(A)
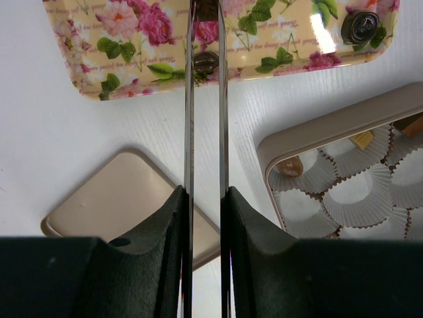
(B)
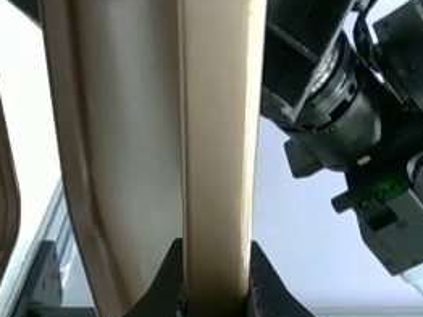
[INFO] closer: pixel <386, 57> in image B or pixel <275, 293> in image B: Pixel <275, 293> in image B
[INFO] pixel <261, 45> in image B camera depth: 9 cm
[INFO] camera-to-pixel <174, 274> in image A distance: 9 cm
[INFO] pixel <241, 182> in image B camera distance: 10 cm
